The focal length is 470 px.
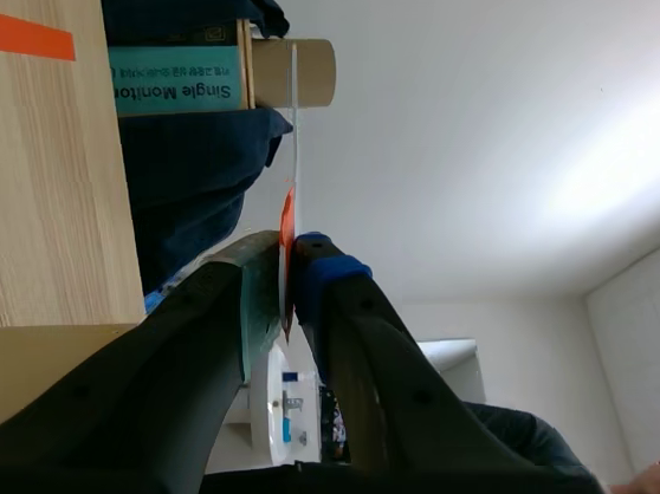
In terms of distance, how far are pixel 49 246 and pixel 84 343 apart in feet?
0.522

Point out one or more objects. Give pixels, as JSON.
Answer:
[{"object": "paddle", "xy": [293, 110]}]

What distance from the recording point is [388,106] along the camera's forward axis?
1.153m

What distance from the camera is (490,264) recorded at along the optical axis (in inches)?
81.15

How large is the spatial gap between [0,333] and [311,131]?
1.113 m

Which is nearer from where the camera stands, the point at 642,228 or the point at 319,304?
the point at 319,304

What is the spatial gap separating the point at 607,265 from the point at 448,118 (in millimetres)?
1384

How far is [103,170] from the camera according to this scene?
37.6cm

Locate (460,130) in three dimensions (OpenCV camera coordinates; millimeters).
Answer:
(354, -316, 1241)

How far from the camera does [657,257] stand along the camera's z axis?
194.1 centimetres

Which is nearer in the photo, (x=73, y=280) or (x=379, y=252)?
(x=73, y=280)

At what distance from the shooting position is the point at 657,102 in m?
1.147

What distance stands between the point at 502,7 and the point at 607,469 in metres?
2.248

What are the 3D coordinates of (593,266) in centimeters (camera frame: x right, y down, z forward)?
(121.2, 9.0, 210.8)

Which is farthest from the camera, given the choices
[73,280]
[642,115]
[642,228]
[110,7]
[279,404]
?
[279,404]

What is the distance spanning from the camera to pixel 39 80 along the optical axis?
28.7cm

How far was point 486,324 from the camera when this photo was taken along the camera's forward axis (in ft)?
8.128

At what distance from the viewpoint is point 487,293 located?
94.36 inches
